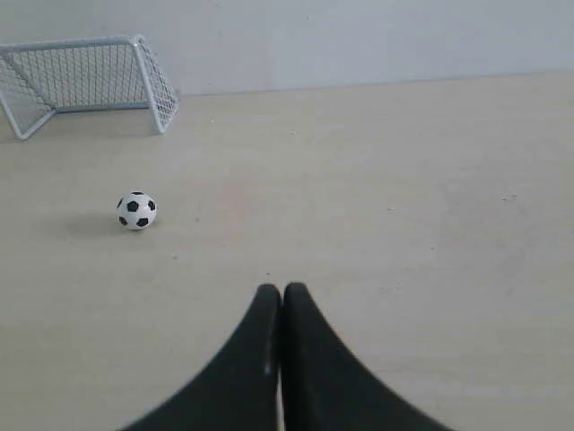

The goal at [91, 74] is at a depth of 0.623 m.
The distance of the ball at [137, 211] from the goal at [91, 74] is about 0.318 m.
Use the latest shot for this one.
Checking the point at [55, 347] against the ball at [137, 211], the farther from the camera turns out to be the ball at [137, 211].
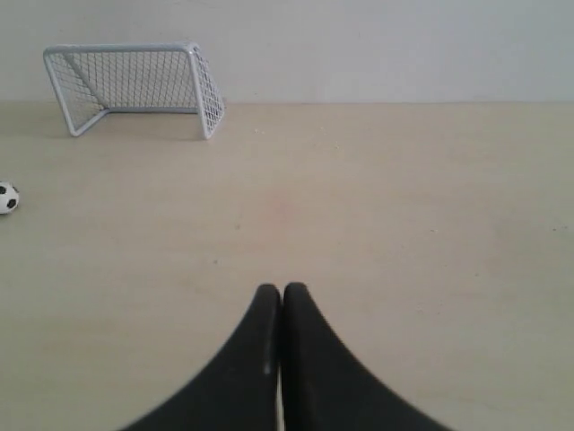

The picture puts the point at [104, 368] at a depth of 0.314 m.
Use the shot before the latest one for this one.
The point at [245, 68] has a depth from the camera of 0.633 m.
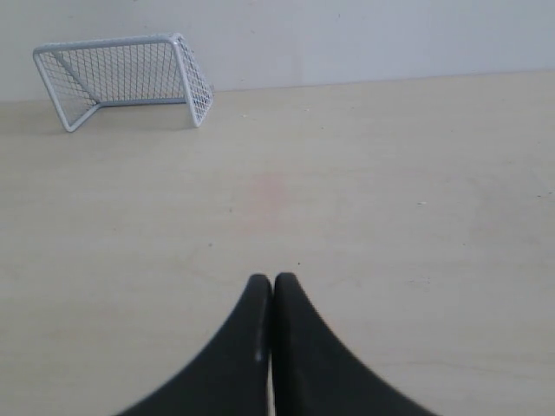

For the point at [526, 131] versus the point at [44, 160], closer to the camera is the point at [526, 131].
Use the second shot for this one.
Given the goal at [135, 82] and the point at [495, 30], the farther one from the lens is the goal at [135, 82].
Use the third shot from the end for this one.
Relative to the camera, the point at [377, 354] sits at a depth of 0.296 m.
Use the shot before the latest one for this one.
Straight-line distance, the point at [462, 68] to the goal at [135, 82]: 0.458 m.
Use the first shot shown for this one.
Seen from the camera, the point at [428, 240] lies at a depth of 0.378 m.
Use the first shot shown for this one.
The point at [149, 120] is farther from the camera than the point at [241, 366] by 0.535 m.
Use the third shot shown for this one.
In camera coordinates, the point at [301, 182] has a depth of 0.455 m.
